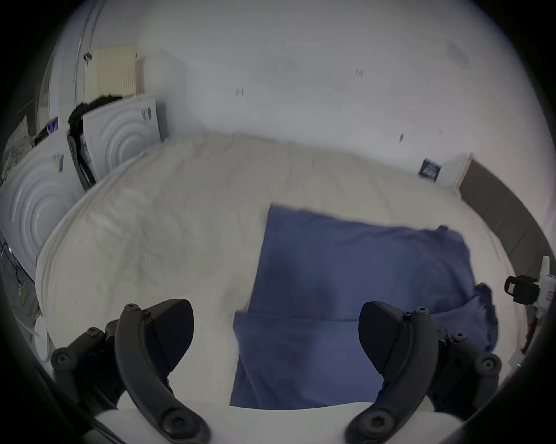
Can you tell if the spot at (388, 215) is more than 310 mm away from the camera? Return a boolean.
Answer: True
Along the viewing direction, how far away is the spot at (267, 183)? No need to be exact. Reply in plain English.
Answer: Looks like 434 mm.
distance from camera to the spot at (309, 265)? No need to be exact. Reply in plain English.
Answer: About 259 mm from the camera.
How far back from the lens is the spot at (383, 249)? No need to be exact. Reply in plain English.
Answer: About 294 mm from the camera.
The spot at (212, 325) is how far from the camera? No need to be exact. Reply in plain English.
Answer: Depth: 178 mm.
